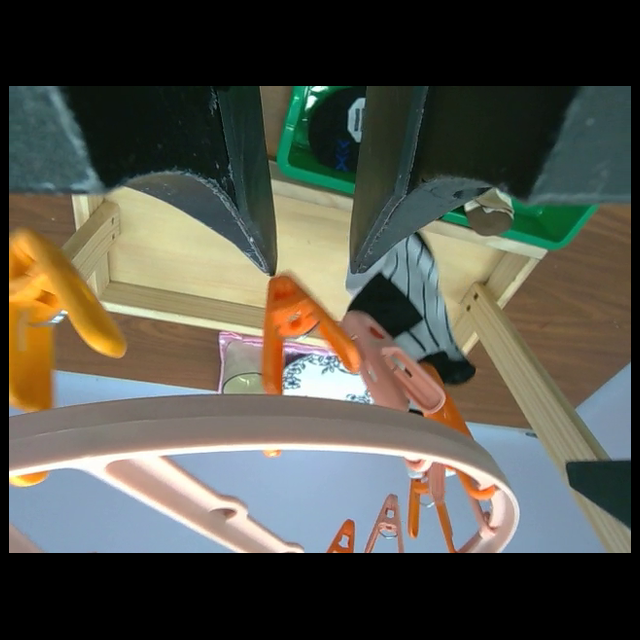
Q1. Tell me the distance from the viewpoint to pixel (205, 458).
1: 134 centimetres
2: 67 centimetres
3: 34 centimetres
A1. 2: 67 centimetres

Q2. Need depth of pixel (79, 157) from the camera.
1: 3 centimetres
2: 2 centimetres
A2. 1: 3 centimetres

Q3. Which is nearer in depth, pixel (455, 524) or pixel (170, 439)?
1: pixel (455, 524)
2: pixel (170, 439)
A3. 2: pixel (170, 439)

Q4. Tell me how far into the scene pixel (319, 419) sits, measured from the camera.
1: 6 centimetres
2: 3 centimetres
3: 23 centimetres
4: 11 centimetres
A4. 4: 11 centimetres

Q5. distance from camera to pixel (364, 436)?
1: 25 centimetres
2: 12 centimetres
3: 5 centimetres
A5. 2: 12 centimetres

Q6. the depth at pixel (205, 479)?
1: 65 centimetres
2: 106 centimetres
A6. 1: 65 centimetres

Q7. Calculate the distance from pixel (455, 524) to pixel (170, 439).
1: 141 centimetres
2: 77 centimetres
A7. 2: 77 centimetres

